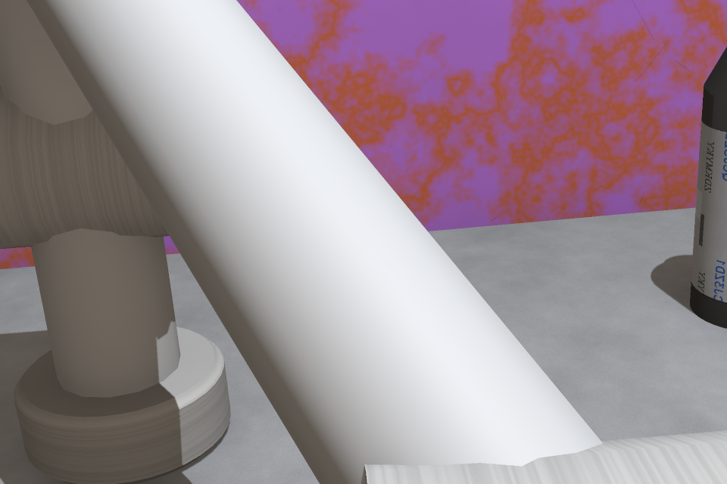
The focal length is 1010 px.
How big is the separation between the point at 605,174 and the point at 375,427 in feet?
1.700

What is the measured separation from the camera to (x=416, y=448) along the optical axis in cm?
19.6

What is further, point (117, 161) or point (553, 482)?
point (117, 161)

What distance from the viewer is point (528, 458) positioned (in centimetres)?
19.1

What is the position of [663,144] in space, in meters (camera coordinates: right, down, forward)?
(0.203, -0.066, 0.683)

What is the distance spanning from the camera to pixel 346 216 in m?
0.231

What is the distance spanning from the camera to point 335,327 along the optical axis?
21.5 cm

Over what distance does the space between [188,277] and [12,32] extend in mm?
282

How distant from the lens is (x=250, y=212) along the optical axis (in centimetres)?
23.7

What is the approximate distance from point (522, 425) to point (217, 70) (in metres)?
0.125

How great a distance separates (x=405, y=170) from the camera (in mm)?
674

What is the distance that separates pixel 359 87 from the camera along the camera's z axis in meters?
0.651

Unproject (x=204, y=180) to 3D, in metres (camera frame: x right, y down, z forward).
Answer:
(-0.039, -0.015, 0.248)

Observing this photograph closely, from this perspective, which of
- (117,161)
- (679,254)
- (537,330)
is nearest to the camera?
(117,161)

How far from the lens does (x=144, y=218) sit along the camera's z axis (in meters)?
0.404

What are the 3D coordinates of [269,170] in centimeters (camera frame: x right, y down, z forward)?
(-2.2, -1.7, 24.1)

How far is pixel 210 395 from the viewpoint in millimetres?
446

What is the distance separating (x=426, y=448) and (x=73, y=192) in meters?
0.241

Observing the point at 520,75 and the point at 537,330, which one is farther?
the point at 520,75

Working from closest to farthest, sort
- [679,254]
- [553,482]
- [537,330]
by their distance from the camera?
[553,482]
[537,330]
[679,254]

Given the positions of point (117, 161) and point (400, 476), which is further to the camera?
point (117, 161)

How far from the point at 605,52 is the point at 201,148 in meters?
0.462

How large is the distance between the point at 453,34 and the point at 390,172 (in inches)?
3.90
